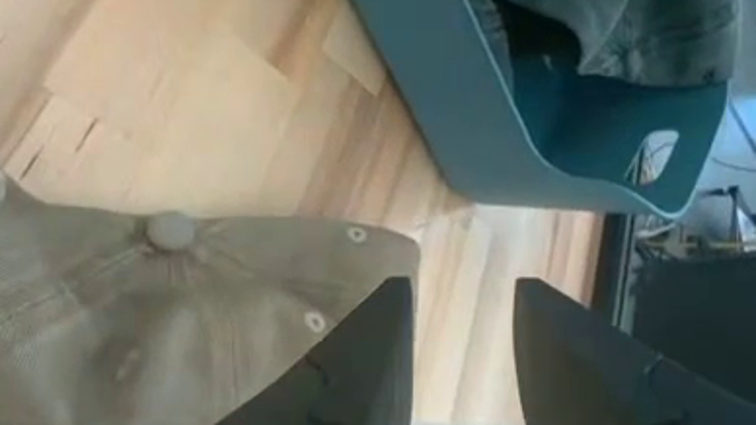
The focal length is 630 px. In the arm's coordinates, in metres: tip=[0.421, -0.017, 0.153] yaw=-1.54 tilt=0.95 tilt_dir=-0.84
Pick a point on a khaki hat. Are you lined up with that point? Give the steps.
Khaki hat: at (125, 328)
Going straight down, the gripper lands at: (169, 310)
Offset right in the image ≈ -0.010 m
Offset up in the image ≈ -0.005 m
Image right, in the arm's axes = (cos(yaw), sin(yaw)) = (cos(-1.54), sin(-1.54)) = (0.031, -1.000)
Image up, in the arm's axes = (-sin(yaw), cos(yaw)) = (1.000, 0.031)
Move = offset right × image right + offset up × image up = -0.010 × (0.031, -1.000) + (-0.005) × (1.000, 0.031) = (-0.005, 0.010) m
Goal = tip + move = (0.421, -0.017) + (-0.005, 0.010) = (0.416, -0.007) m
Distance to move = √((-0.005)² + 0.010²) = 0.011 m
Lined up (within 0.02 m)? 0.011 < 0.02, so yes
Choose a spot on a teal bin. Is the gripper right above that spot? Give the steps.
Teal bin: at (454, 96)
Going straight down, the gripper lands at: (169, 310)
Offset right in the image ≈ 0.144 m
Offset up in the image ≈ 0.106 m
Image right, in the arm's axes = (cos(yaw), sin(yaw)) = (cos(-1.54), sin(-1.54)) = (0.031, -1.000)
Image up, in the arm's axes = (-sin(yaw), cos(yaw)) = (1.000, 0.031)
Move = offset right × image right + offset up × image up = 0.144 × (0.031, -1.000) + 0.106 × (1.000, 0.031) = (0.110, -0.141) m
Goal = tip + move = (0.421, -0.017) + (0.110, -0.141) = (0.531, -0.158) m
Distance to move = √(0.110² + (-0.141)²) = 0.179 m
Lined up (within 0.02 m)? 0.179 ≥ 0.02, so no
